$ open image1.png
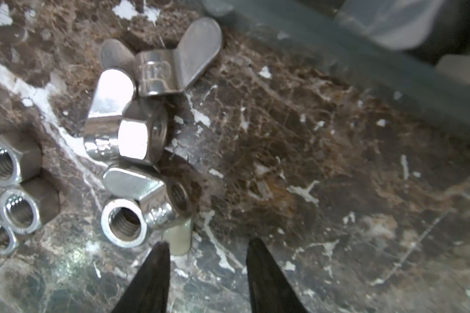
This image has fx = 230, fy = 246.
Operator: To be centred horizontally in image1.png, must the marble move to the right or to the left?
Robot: left
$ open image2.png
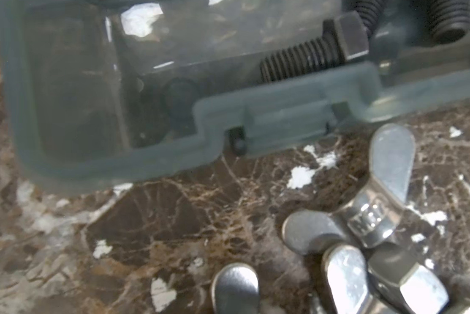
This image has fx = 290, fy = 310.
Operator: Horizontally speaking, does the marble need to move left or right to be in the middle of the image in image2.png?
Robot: right
